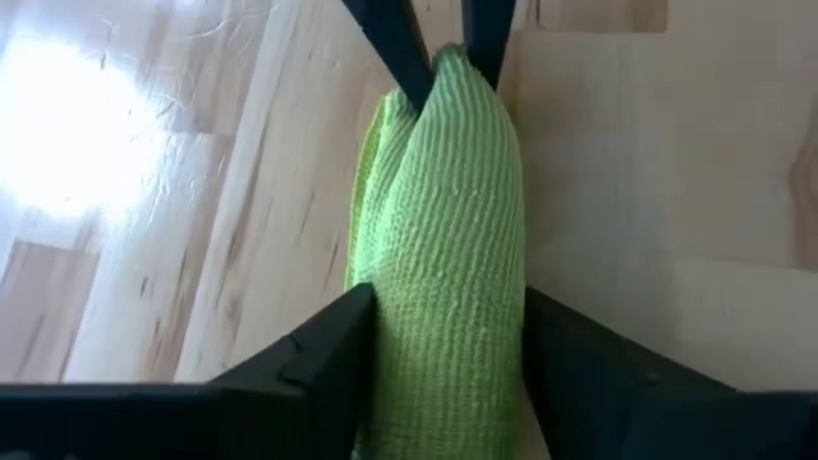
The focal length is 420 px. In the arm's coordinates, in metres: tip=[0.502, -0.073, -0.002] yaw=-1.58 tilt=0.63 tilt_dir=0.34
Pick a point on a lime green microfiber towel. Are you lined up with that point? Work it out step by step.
Lime green microfiber towel: at (447, 217)
Going straight down, the gripper lands at: (450, 306)
Offset right in the image: about 0.004 m
Offset up in the image: about 0.017 m
Image right, in the arm's axes = (cos(yaw), sin(yaw)) = (cos(-1.58), sin(-1.58)) = (-0.009, -1.000)
Image up, in the arm's axes = (-sin(yaw), cos(yaw)) = (1.000, -0.009)
Move = offset right * image right + offset up * image up = 0.004 * (-0.009, -1.000) + 0.017 * (1.000, -0.009) = (0.017, -0.004) m
Target = tip + move = (0.502, -0.073) + (0.017, -0.004) = (0.519, -0.077) m
Length of the move = sqrt(0.017^2 + (-0.004)^2) = 0.017 m
Lined up (within 0.02 m)? 0.017 < 0.02, so yes
